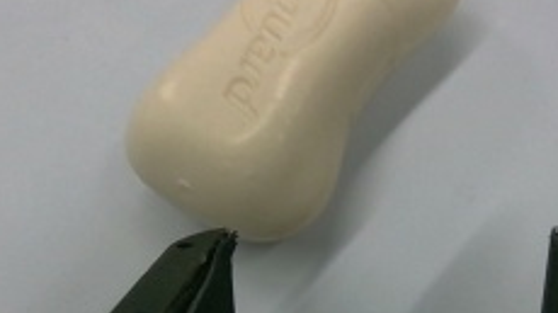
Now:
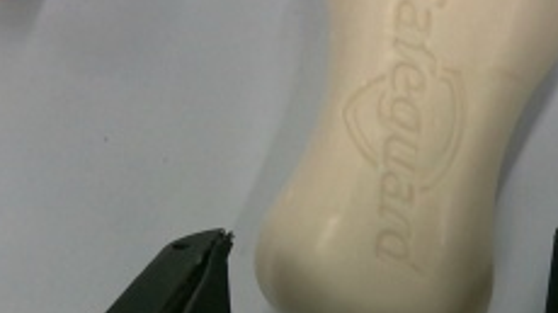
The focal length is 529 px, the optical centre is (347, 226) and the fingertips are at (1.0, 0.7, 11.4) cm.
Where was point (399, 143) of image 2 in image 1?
[276, 19]
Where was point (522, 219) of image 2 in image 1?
[399, 179]
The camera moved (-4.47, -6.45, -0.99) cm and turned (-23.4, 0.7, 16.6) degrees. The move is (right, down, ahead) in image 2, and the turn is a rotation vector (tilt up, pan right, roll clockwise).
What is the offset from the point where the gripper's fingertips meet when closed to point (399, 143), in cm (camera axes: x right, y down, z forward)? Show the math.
Match in image 1: (276, 19)
Lens distortion: small
Without the rotation = (276, 19) rotated by (23.4, -0.7, -16.6) degrees = (137, -251)
Shift in y = -251 - 143 = -394 px
Pixels from centre = -251 - 226 = -477 px
Depth = (focal length × move down - pixels from centre × move ahead) / shift = (529 × (-6.45) - (-477) × (-0.99)) / (-394) = (-3412.05 - 472.23) / (-394) = -3884.28 / (-394) = 9.9 cm
Right of the camera = (x - centre x) × depth / focal length = (399 - 347) × 9.9 / 529 = 1.0 cm
Down from the camera = (y - centre y) × depth / focal length = (143 - 226) × 9.9 / 529 = -1.6 cm
From the fingertips = (right, down, depth) - fingertips = (1.0, -1.6, 9.9) - (1.0, 0.7, 11.4) = (0.0, -2.3, -1.5) cm
Between the fingers? no
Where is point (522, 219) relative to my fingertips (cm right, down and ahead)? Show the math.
Match in image 1: (399, 179)
Lens distortion: small
Without the rotation = (399, 179) rotated by (23.4, -0.7, -16.6) degrees = (347, -72)
Shift in y = -72 - 219 = -291 px
Pixels from centre = -72 - 226 = -298 px
Depth = (focal length × move down - pixels from centre × move ahead) / shift = (529 × (-6.45) - (-298) × (-0.99)) / (-291) = (-3412.05 - 295.02) / (-291) = -3707.07 / (-291) = 12.7 cm
Right of the camera = (x - centre x) × depth / focal length = (522 - 347) × 12.7 / 529 = 4.2 cm
Down from the camera = (y - centre y) × depth / focal length = (219 - 226) × 12.7 / 529 = -0.2 cm
From the fingertips = (right, down, depth) - fingertips = (4.2, -0.2, 12.7) - (1.0, 0.7, 11.4) = (3.2, -0.9, 1.3) cm
Between the fingers? no
